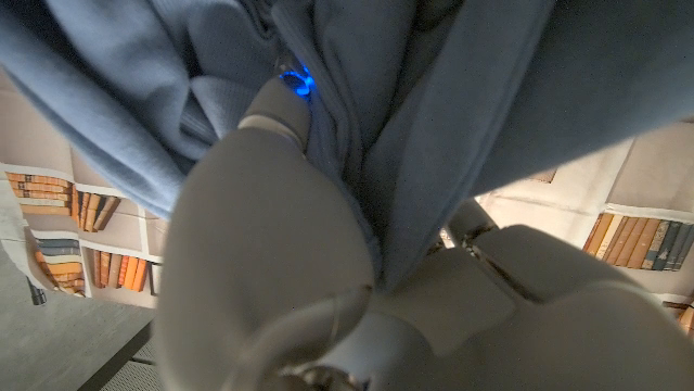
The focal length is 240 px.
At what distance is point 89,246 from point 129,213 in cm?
15.5

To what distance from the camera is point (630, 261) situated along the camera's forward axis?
487 mm

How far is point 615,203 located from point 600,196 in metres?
0.035

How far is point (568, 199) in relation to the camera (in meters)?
0.453

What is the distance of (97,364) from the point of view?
1.140 m

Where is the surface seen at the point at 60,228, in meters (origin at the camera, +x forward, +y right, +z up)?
(0.593, -0.695, -0.057)

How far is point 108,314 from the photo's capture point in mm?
1159

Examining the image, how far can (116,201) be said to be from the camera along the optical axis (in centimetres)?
55.0

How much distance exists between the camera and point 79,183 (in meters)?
0.539

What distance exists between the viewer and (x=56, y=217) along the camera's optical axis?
58.4 centimetres

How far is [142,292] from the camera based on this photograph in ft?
2.051

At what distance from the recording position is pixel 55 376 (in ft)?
3.158

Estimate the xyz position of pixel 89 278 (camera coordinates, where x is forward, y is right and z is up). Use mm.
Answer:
(628, -661, -180)

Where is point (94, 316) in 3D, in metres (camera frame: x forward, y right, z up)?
(1.091, -1.122, -0.470)

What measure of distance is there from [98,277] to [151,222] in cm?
23.9

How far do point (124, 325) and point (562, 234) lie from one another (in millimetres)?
1840
